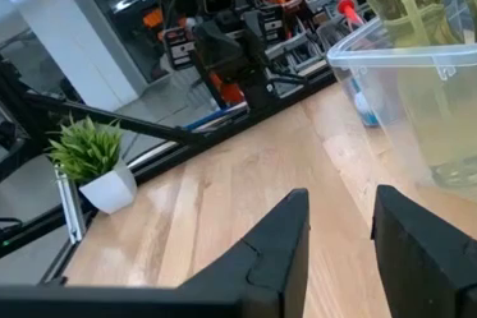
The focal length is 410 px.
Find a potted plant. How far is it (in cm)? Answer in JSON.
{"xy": [86, 160], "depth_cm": 66.2}
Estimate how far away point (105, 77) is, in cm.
524.2
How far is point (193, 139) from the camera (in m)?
0.76
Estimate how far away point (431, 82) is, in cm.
27.0
